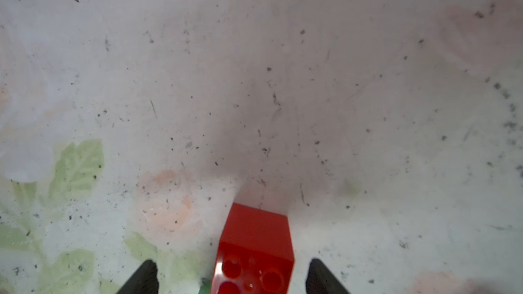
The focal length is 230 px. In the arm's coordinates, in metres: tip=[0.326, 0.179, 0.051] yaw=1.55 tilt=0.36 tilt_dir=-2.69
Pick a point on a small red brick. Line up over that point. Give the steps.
Small red brick: pixel (252, 244)
Spot straight below the gripper: (233, 268)
Offset right in the picture ≈ 0.007 m
Offset up in the picture ≈ 0.007 m
Picture right, in the arm's axes = (cos(yaw), sin(yaw)) = (cos(1.55), sin(1.55)) = (0.021, 1.000)
Picture up, in the arm's axes = (-sin(yaw), cos(yaw)) = (-1.000, 0.021)
Move = offset right × picture right + offset up × picture up = 0.007 × (0.021, 1.000) + 0.007 × (-1.000, 0.021) = (-0.007, 0.007) m
Target = tip + move = (0.326, 0.179) + (-0.007, 0.007) = (0.319, 0.186) m
Distance to move = √((-0.007)² + 0.007²) = 0.010 m
Already lined up (within 0.02 m)? 0.010 < 0.02, so yes
